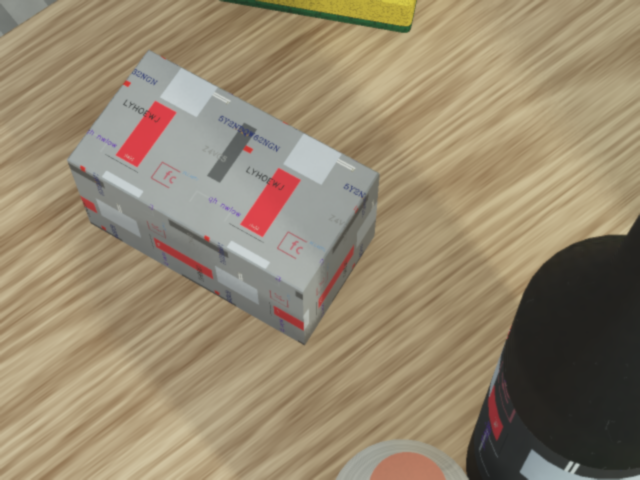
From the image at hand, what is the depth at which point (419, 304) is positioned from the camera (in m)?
0.69

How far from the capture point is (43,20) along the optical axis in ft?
2.48

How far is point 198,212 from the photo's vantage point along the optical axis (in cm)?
63.2

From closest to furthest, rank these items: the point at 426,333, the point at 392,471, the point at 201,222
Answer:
the point at 392,471
the point at 201,222
the point at 426,333

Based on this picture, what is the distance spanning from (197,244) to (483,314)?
0.15 meters

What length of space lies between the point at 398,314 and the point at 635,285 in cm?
27.7

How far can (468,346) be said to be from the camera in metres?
0.68

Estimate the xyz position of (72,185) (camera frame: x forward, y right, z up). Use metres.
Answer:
(0.718, -0.124, 0.027)

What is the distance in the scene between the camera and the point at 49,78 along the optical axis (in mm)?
742

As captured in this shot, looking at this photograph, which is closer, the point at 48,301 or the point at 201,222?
the point at 201,222

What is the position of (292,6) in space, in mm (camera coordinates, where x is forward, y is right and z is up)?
(749, -14, 122)

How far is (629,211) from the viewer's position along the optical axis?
2.335ft

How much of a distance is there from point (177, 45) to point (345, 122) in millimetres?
99

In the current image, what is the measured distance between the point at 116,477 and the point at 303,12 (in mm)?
261

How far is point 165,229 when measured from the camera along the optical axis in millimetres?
650

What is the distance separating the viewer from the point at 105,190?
650mm

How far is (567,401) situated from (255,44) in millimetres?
338

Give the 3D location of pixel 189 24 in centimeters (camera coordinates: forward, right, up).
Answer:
(75.4, -6.9, 11.4)

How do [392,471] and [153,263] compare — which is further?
[153,263]

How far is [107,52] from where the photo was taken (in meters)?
0.75

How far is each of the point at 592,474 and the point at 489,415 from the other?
2.44 inches

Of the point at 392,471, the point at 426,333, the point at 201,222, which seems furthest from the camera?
the point at 426,333
